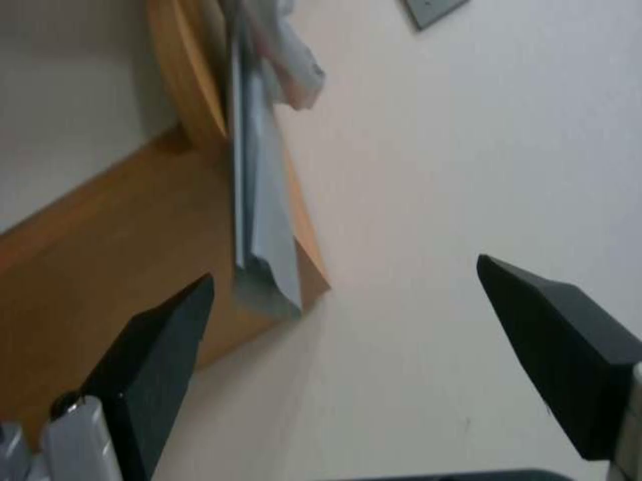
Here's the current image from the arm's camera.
- Which has the lower depth value, the surface at x=181, y=452 or the surface at x=548, y=462?
- The surface at x=548, y=462.
- Please compute the straight-line distance between the surface at x=376, y=374 and the surface at x=380, y=303.
- 6.8 centimetres.
- Which has the larger depth value, the surface at x=109, y=97 or the surface at x=380, y=303?
- The surface at x=380, y=303.
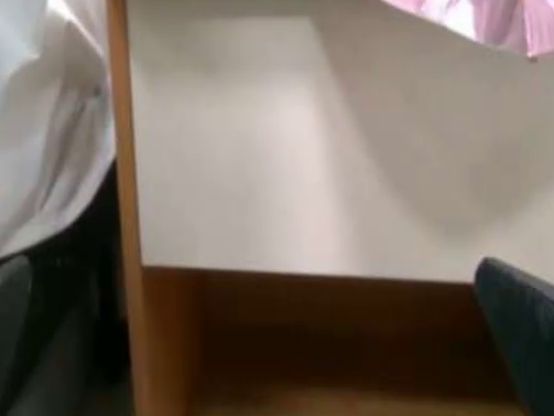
- Which has the lower depth value, the surface at x=333, y=1 or the surface at x=392, y=306?
- The surface at x=333, y=1.
- Please compute the straight-line distance between the surface at x=19, y=56 and the surface at x=40, y=208.
- 17.3 centimetres.
- Which has the larger depth value, the surface at x=19, y=56 or the surface at x=504, y=150?
- The surface at x=504, y=150.
